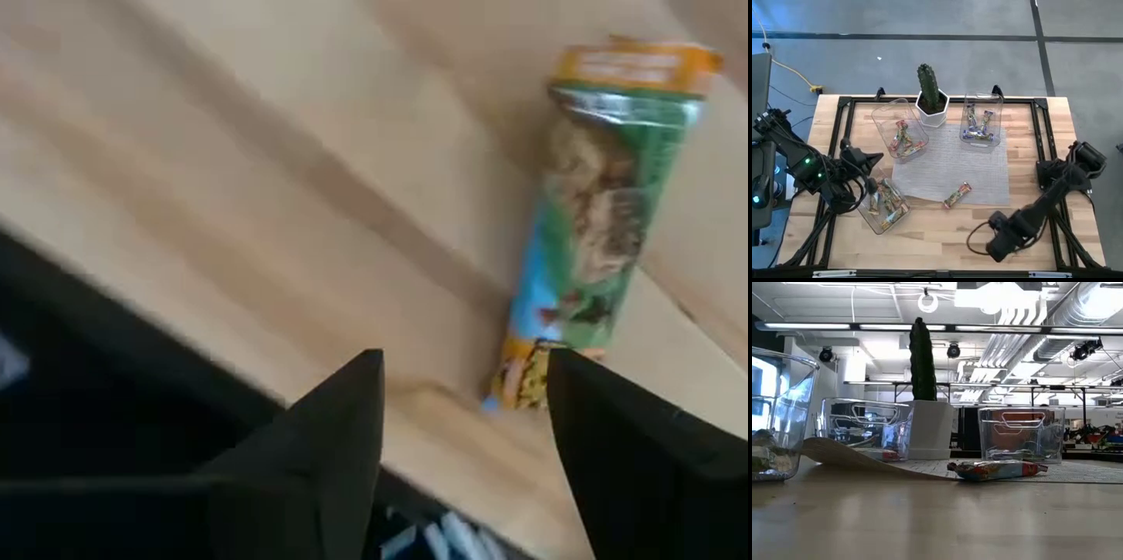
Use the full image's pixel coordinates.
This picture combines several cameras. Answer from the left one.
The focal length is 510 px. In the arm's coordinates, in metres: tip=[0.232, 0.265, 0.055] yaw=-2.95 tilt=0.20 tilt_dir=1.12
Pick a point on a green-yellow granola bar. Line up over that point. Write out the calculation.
Green-yellow granola bar: at (595, 234)
Where the gripper would land: (473, 239)
Gap right in the image ≈ 0.035 m
Gap up in the image ≈ 0.011 m
Image right, in the arm's axes = (cos(yaw), sin(yaw)) = (cos(-2.95), sin(-2.95)) = (-0.982, -0.190)
Image up, in the arm's axes = (-sin(yaw), cos(yaw)) = (0.190, -0.982)
Move = gap right × image right + gap up × image up = 0.035 × (-0.982, -0.190) + 0.011 × (0.190, -0.982) = (-0.032, -0.017) m
Target = tip + move = (0.232, 0.265) + (-0.032, -0.017) = (0.200, 0.248) m
Distance to move = √((-0.032)² + (-0.017)²) = 0.036 m
Lined up already (within 0.02 m)? 0.036 ≥ 0.02, so no
